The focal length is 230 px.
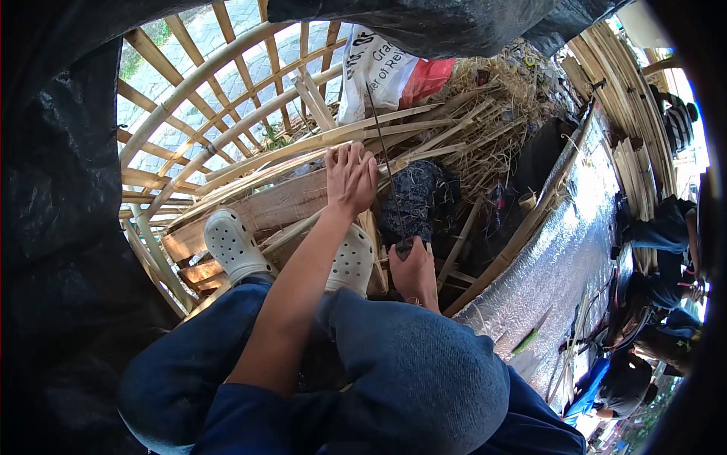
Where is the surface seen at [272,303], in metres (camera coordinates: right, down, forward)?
(-0.101, 0.091, 0.243)

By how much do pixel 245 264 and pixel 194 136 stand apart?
424 millimetres

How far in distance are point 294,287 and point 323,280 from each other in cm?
4.8

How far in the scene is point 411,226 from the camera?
620mm

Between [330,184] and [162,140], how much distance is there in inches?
83.10

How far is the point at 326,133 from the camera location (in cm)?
66.5

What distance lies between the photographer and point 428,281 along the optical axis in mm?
383

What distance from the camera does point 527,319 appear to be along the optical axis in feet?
1.52

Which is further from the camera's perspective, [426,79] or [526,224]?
[426,79]

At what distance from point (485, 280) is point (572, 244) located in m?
0.35

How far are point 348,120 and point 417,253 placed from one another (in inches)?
19.02

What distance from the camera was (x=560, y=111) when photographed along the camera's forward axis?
111.4 cm

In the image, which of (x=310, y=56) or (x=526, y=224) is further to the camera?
(x=310, y=56)

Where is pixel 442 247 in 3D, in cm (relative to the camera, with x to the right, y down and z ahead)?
(27.4, 7.6, 74.3)

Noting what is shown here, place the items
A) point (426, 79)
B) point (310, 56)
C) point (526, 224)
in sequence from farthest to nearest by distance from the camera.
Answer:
point (426, 79) > point (310, 56) > point (526, 224)

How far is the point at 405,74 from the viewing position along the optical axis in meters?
0.54

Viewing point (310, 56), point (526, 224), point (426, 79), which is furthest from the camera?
point (426, 79)

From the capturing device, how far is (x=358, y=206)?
0.40 m

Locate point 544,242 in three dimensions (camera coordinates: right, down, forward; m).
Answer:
(0.487, 0.048, 0.472)

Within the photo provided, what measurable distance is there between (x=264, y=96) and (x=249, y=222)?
1.57 m

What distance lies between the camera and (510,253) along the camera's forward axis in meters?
0.49

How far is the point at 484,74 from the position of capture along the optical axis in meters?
0.86
